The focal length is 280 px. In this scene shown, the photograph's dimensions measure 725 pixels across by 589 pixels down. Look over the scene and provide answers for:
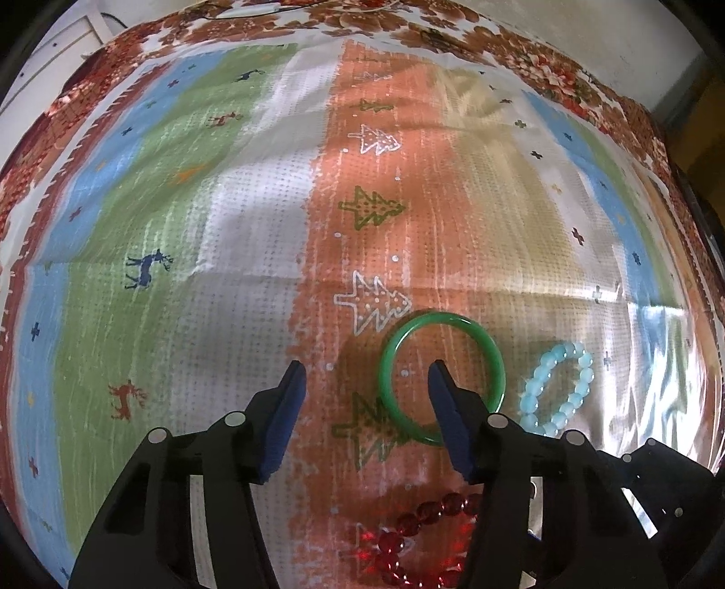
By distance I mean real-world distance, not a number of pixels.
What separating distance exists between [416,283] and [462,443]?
0.102 m

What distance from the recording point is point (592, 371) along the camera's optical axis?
6.05 inches

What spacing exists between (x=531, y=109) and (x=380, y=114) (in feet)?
0.925

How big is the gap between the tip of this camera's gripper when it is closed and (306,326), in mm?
39

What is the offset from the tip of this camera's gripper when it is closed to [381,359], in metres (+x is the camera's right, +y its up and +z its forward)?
(0.007, 0.004, 0.010)

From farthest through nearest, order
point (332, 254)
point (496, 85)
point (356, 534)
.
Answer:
point (496, 85)
point (332, 254)
point (356, 534)

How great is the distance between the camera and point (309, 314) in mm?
143

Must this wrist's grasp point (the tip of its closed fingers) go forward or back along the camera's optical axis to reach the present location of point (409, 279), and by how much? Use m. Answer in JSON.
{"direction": "forward", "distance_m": 0.030}

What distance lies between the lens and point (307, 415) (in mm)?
124

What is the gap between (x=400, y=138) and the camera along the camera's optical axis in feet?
0.680

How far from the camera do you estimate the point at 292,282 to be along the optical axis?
5.82 inches

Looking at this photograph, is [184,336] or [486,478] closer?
[486,478]

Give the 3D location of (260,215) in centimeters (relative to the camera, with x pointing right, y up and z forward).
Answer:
(-6.6, 5.2, 15.9)

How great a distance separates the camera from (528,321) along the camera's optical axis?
16.1cm

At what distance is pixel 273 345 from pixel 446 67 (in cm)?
44.0

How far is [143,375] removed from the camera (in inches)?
4.40

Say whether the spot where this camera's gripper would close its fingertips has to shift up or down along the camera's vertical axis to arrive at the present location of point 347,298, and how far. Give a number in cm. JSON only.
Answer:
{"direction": "up", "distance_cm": 3.5}

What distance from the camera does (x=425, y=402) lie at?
0.447 feet

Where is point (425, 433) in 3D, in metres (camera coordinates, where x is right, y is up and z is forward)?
(0.029, -0.068, 0.128)

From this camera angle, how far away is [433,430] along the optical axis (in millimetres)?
131

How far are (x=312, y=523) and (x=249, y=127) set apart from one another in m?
0.282

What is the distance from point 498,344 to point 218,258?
173mm

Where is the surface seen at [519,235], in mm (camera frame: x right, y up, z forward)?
(116, 49, 187)

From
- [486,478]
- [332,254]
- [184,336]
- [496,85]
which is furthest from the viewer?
[496,85]

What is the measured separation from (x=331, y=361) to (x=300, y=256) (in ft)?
0.202

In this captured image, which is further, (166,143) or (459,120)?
(459,120)

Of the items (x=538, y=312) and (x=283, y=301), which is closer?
(x=283, y=301)
